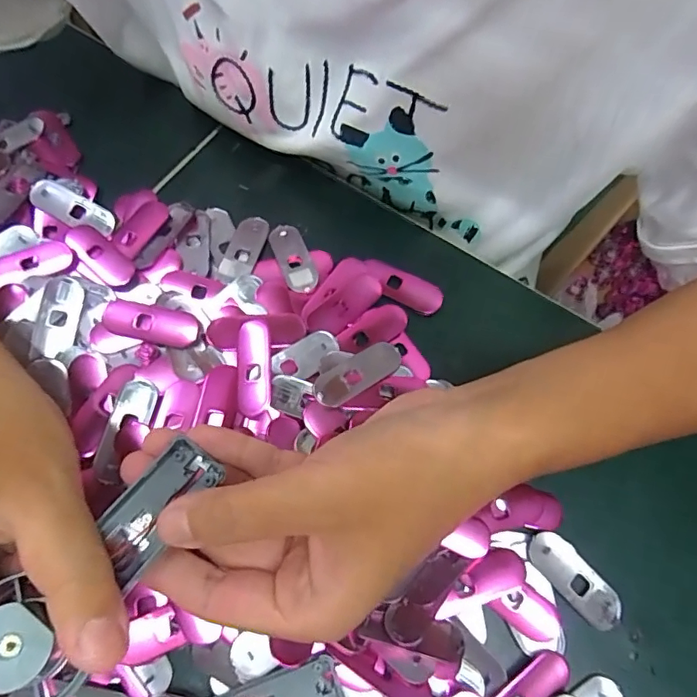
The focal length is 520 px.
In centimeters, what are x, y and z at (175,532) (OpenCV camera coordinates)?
(-5.6, 6.0, 16.9)

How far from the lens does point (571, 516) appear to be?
25.1 cm

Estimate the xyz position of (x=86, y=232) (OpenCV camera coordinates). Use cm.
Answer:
(-14.7, -6.5, 28.9)

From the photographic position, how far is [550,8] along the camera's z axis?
7.94 inches

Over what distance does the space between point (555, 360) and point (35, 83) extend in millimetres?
389

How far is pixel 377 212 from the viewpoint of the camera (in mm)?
335

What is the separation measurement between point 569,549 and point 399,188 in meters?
0.210

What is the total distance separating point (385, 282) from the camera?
0.960ft

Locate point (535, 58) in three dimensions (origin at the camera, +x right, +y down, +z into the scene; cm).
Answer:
(7.9, -12.2, 21.6)

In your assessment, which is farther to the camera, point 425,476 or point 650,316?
point 650,316

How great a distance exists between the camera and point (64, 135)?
1.059 feet

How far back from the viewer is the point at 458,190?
289 mm

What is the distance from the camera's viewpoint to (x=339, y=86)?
268mm

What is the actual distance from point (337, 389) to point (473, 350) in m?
0.201

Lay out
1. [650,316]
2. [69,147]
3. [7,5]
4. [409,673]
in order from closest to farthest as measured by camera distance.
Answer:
[409,673] < [650,316] < [7,5] < [69,147]

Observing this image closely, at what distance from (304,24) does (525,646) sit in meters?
0.305

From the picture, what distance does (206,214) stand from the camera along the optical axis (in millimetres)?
307

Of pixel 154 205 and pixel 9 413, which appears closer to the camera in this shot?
pixel 9 413

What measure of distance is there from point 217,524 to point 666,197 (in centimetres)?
27.9

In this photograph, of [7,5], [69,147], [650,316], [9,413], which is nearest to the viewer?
[9,413]

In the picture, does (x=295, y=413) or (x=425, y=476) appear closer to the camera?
(x=425, y=476)

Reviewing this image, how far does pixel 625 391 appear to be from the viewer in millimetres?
198

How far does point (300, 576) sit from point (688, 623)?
194 millimetres
